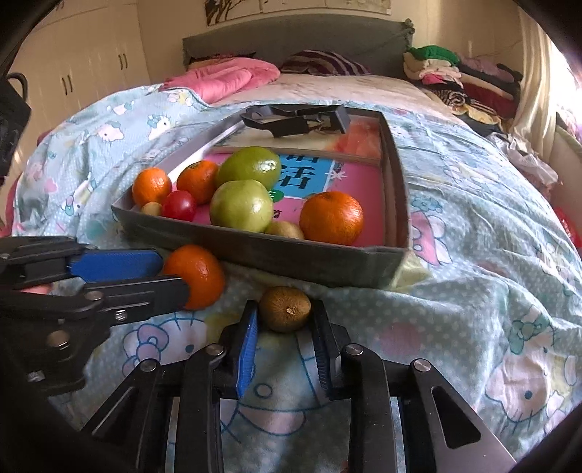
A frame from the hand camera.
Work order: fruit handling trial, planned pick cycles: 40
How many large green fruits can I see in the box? There are two large green fruits in the box.
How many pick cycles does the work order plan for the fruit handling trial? The work order plans for 40 pick cycles.
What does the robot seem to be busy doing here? Sorting or moving fruit
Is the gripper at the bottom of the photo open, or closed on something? Closed on something
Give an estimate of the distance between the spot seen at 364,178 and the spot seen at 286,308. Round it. 15 cm
